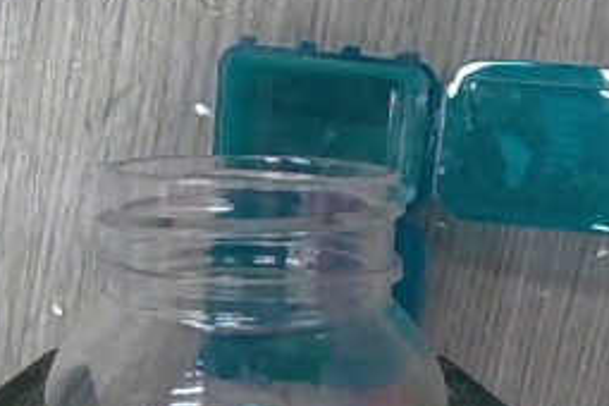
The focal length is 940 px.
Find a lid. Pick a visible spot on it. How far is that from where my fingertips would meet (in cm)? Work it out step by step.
Where the fingertips would meet: pixel (245, 374), depth ≈ 14.9 cm
Lid: pixel (550, 144), depth ≈ 16.2 cm
Forward = object depth − fingertip depth = 16.2 − 14.9 = 1.3 cm
Right of the fingertips ≈ 5.2 cm
Down from the fingertips ≈ -3.8 cm
Straight-line distance = √(forward² + right² + down²) = √(1.3² + 5.2² + (-3.8)²) = 6.6 cm
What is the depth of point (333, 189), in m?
0.10
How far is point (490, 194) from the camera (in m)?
0.17
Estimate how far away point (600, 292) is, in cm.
19.3
